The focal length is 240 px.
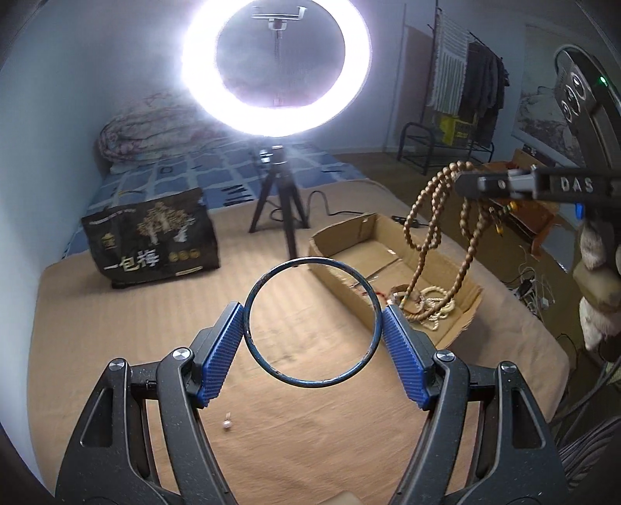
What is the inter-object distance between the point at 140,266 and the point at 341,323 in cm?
33.9

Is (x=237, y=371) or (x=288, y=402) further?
(x=237, y=371)

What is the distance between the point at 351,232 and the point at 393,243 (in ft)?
0.28

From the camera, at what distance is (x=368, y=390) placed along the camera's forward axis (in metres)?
0.25

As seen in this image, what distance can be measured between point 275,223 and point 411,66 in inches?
84.92

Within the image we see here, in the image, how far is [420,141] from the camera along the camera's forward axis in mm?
1654

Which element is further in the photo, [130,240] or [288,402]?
[130,240]

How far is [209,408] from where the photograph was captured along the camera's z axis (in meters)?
0.21

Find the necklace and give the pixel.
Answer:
(435, 211)

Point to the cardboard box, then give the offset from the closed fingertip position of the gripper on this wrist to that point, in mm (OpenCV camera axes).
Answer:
(342,237), offset (54, -49, 294)

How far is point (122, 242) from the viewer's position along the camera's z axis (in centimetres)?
29.9

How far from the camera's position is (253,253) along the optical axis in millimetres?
432

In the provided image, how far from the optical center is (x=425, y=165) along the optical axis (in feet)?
5.46

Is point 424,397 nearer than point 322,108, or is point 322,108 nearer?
point 424,397

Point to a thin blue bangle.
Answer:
(268, 367)

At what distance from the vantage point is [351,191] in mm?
644

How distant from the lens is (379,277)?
0.39 metres

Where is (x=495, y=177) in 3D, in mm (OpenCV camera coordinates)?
(120, -44, 117)

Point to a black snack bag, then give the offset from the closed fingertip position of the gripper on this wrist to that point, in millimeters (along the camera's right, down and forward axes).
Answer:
(151, 241), offset (-256, -41, 192)

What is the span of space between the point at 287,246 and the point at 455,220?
1185mm

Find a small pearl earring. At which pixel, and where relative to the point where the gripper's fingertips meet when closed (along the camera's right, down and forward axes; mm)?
[226, 425], offset (-96, 168, 69)

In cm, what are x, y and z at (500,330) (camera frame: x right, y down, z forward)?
(33.4, 15.2, 30.6)

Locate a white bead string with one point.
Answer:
(436,301)
